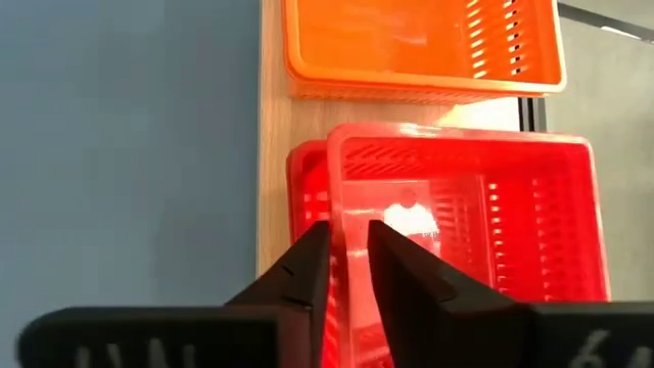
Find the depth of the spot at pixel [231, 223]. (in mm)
217 mm
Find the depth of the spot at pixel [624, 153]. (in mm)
1615 mm
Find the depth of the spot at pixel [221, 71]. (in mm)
221 mm
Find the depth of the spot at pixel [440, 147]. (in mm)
148 mm
